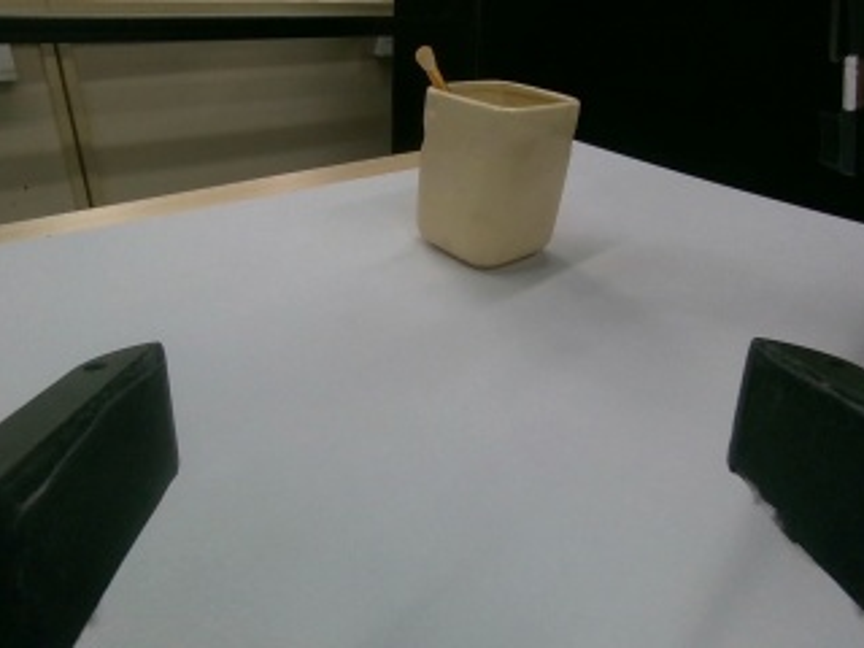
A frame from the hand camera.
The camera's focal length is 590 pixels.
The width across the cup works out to 100 mm.
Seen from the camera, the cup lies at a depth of 368 mm.
